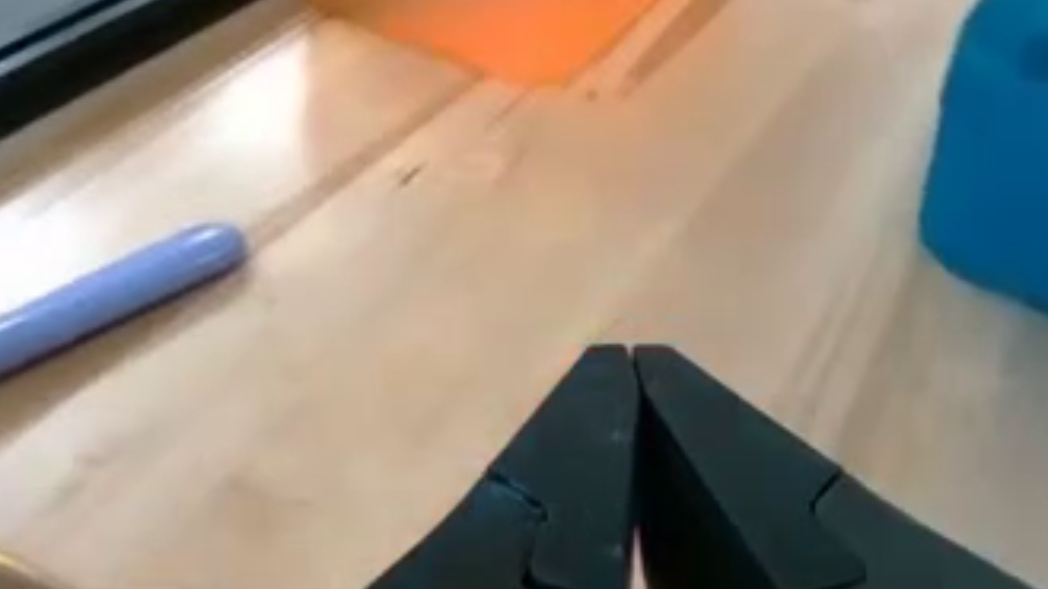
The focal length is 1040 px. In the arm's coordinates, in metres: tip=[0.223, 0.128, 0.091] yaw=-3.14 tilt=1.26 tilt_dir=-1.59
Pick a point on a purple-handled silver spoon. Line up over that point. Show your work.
Purple-handled silver spoon: at (39, 323)
Spot straight below the gripper: below the picture
Gap right in the picture ≈ -0.126 m
Gap up in the picture ≈ 0.103 m
Picture right, in the arm's axes = (cos(yaw), sin(yaw)) = (cos(-3.14), sin(-3.14)) = (-1.000, -0.002)
Picture up, in the arm's axes = (-sin(yaw), cos(yaw)) = (0.002, -1.000)
Move = gap right × picture right + gap up × picture up = -0.126 × (-1.000, -0.002) + 0.103 × (0.002, -1.000) = (0.126, -0.103) m
New position = tip + move = (0.223, 0.128) + (0.126, -0.103) = (0.349, 0.025) m
Length of the move = √(0.126² + (-0.103)²) = 0.163 m
Lined up already (within 0.02 m)? 0.163 ≥ 0.02, so no
